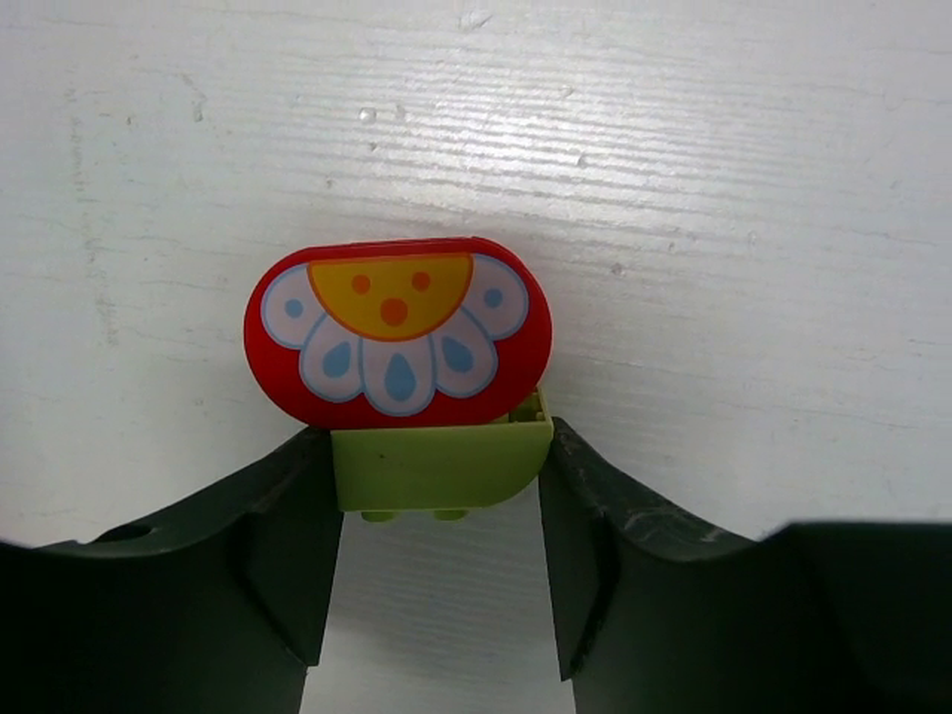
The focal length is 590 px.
Tell me how wide the red disc at (x=397, y=333) is. -> 0.038 m
Please estimate the real-world length of the red disc at (x=397, y=333), taking its longest visible dimension. -> 0.063 m
What distance is the red disc at (x=397, y=333) from the camera at? -> 0.118 m
